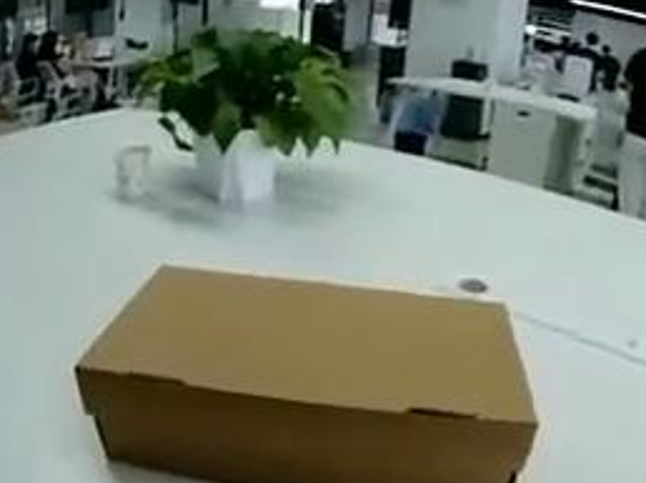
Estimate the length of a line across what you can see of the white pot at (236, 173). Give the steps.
Actual size ≈ 13.9 cm
Opposite edges: (198, 175), (277, 163)
Size in the image = √((277 - 198)² + (175 - 163)²) = 80 px
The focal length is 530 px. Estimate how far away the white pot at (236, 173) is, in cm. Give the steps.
Depth = focal length × actual size / size in the image = 530 × 13.9 / 80 = 92.1 cm
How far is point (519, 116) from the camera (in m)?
3.080
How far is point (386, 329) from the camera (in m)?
0.380
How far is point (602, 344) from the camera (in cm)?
55.6
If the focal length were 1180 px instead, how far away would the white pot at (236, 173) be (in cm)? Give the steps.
Depth = focal length × actual size / size in the image = 1180 × 13.9 / 80 = 205.0 cm
